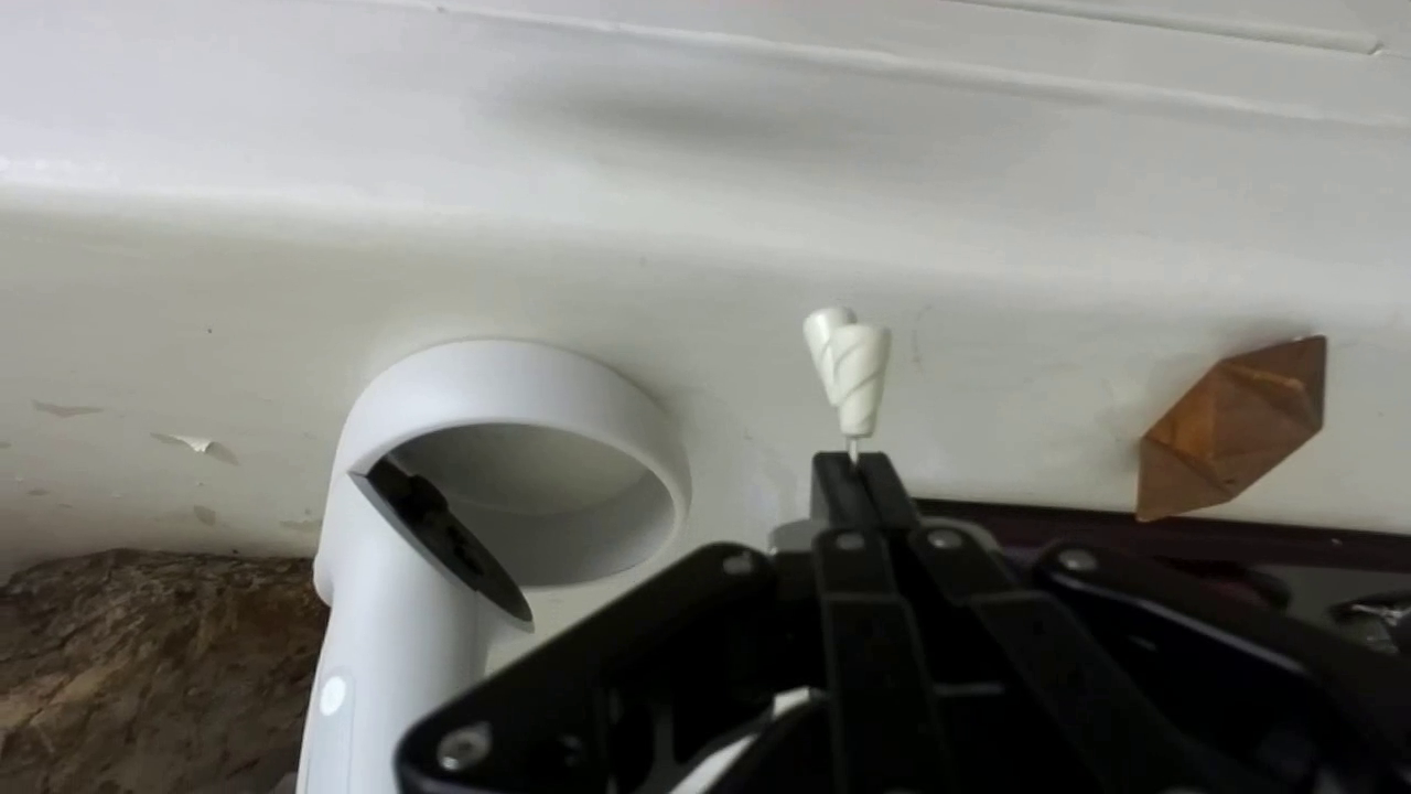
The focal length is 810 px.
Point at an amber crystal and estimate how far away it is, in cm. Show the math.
Pixel: (1228, 430)
Edges: (1195, 383), (1266, 473)
Apparent size = sqrt((1266 - 1195)^2 + (473 - 383)^2) = 115 px
Real size: about 3.1 cm
Depth = focal length * real size / apparent size = 810 * 3.1 / 115 = 21.8 cm
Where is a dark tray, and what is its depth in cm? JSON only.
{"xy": [1026, 522], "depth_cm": 27.0}
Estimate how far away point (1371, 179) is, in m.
0.22
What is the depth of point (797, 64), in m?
0.22
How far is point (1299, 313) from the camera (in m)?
0.21
